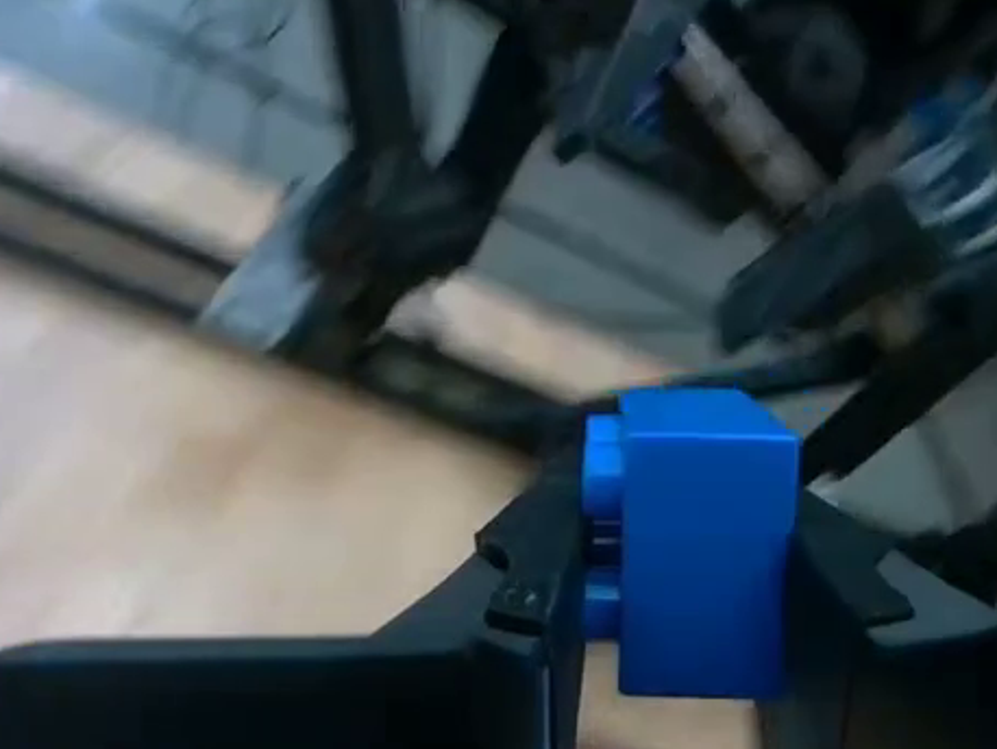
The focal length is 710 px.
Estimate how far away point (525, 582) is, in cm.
6.6
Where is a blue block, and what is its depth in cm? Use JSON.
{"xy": [708, 445], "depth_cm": 7.7}
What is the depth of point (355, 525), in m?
0.445
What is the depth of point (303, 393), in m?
0.489
